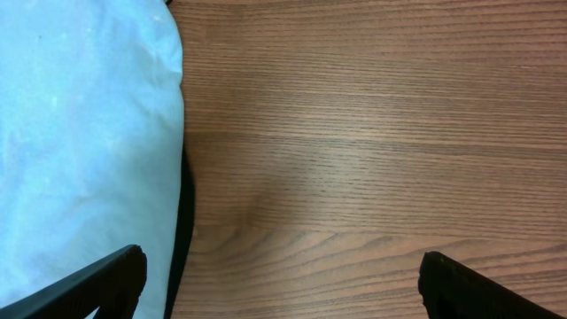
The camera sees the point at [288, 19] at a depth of 0.271m.
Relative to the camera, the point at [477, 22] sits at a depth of 0.278m.
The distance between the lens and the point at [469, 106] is 0.280m.
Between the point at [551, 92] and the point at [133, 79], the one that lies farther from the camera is the point at [551, 92].
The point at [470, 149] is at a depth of 0.281m.
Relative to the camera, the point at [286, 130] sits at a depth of 0.273m.
